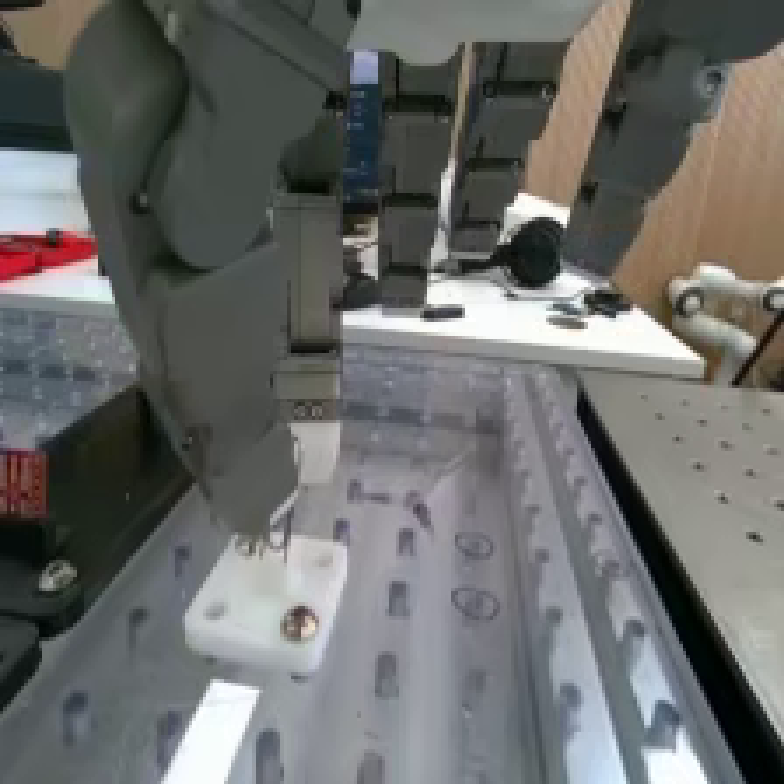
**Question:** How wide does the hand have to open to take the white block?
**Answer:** Probably around 4.0 centimeters.

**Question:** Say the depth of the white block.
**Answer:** 13.5 centimeters from the camera.

